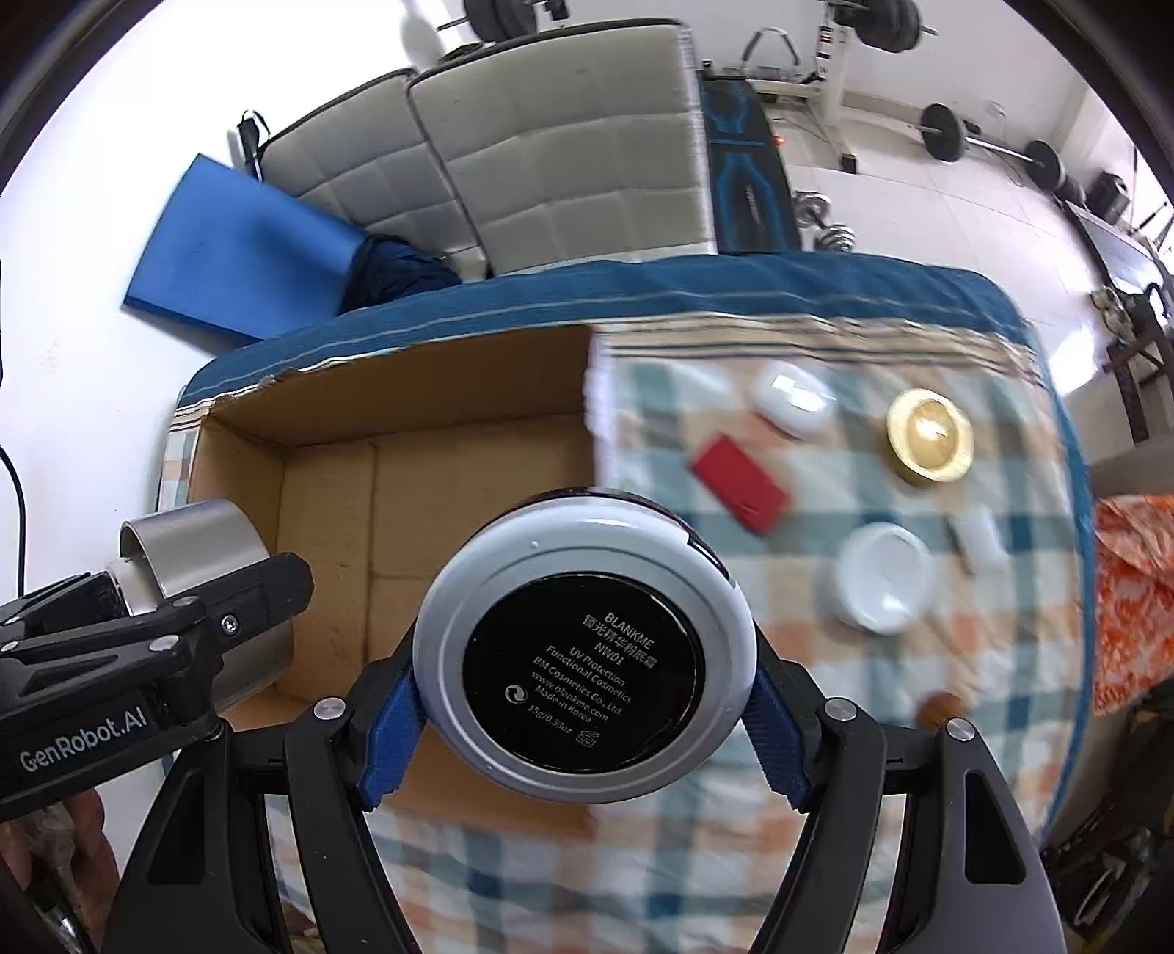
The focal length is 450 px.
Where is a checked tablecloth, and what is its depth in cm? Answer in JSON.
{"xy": [822, 654], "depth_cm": 24.6}
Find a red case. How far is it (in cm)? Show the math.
Position in the image: (742, 481)
Opposite edges: (703, 447), (778, 522)
Size in pixels = sqrt((778 - 703)^2 + (522 - 447)^2) = 106 px
Real size ≈ 6.9 cm
Depth = focal length * real size / size in pixels = 450 * 6.9 / 106 = 29.3 cm
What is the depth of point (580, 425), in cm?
30.9
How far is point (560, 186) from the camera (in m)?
0.565
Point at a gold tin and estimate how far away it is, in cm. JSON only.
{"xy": [929, 437], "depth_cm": 24.1}
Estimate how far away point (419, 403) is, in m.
0.292
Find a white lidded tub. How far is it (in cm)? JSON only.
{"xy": [885, 580], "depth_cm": 21.9}
